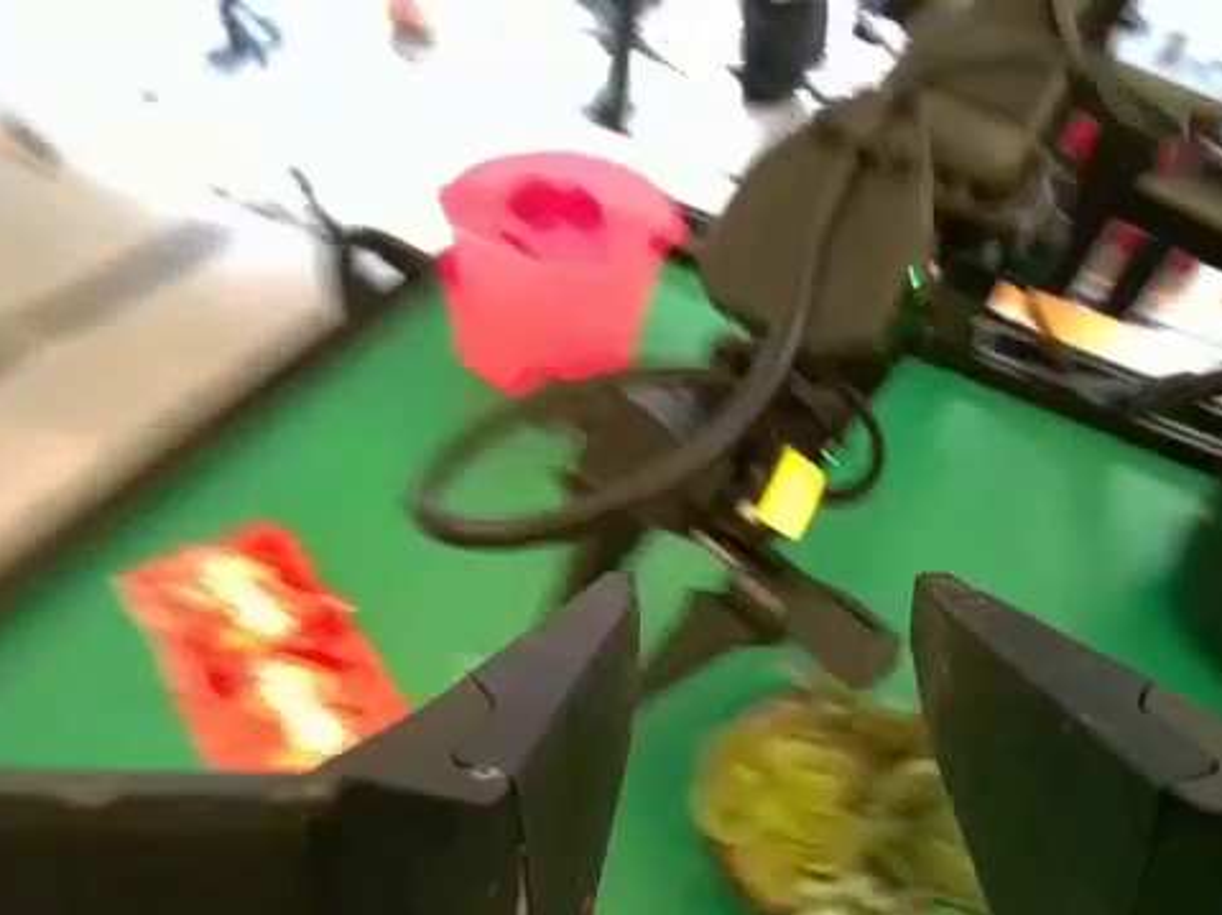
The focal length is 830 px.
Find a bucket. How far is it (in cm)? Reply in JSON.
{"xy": [570, 228], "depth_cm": 57.2}
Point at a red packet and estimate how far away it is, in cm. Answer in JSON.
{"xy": [287, 691], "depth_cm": 36.8}
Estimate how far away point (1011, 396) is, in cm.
62.6
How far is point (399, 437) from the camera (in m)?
0.495
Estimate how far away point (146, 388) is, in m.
1.598
